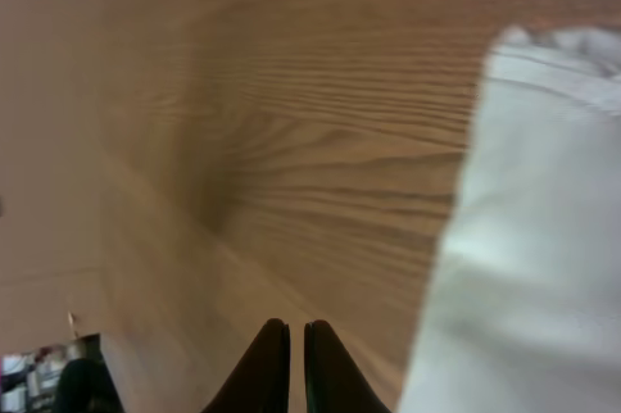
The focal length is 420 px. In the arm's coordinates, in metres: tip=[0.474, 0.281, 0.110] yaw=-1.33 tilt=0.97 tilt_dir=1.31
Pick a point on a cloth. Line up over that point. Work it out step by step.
Cloth: at (562, 339)
Spot straight below the gripper: (519, 274)
Offset right in the image ≈ 0.015 m
Offset up in the image ≈ -0.021 m
Image right, in the arm's axes = (cos(yaw), sin(yaw)) = (cos(-1.33), sin(-1.33)) = (0.238, -0.971)
Image up, in the arm's axes = (-sin(yaw), cos(yaw)) = (0.971, 0.238)
Move = offset right × image right + offset up × image up = 0.015 × (0.238, -0.971) + (-0.021) × (0.971, 0.238) = (-0.017, -0.020) m
Target = tip + move = (0.474, 0.281) + (-0.017, -0.020) = (0.457, 0.261) m
Length of the move = √((-0.017)² + (-0.020)²) = 0.026 m
Already lined up (within 0.02 m)? 0.026 ≥ 0.02, so no
